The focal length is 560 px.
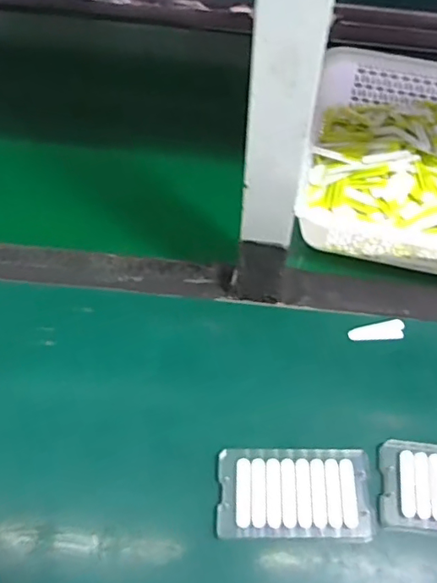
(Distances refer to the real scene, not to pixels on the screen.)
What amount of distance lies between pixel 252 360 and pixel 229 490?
0.121m

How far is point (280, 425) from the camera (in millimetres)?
485

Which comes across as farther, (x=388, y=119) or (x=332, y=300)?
(x=388, y=119)

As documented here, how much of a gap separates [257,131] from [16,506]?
341mm

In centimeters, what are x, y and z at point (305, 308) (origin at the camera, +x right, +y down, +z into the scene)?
(8.5, 1.7, 53.3)

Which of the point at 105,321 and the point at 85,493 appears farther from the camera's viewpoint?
the point at 105,321

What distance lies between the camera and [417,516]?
42.6 cm

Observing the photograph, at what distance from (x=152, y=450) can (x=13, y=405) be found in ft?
0.412

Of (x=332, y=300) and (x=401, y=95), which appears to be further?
(x=401, y=95)

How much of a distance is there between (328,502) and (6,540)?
0.249 m

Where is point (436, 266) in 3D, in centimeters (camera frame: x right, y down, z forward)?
(21.7, -2.4, 54.0)

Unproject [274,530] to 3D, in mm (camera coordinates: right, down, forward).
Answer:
(43, 183, 421)

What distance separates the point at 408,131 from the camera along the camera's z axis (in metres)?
0.609

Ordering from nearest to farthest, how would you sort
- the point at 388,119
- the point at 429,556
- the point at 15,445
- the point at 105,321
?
1. the point at 429,556
2. the point at 15,445
3. the point at 105,321
4. the point at 388,119

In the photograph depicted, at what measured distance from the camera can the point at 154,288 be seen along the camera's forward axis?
21.49 inches

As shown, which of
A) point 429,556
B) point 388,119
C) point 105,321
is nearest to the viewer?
point 429,556

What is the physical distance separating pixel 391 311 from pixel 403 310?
0.012 m

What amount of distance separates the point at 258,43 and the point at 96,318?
30.2 centimetres

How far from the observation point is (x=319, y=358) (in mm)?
509

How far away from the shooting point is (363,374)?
19.81 inches

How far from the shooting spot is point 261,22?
30.6 centimetres

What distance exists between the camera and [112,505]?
1.481 feet

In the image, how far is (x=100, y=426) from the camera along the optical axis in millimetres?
482
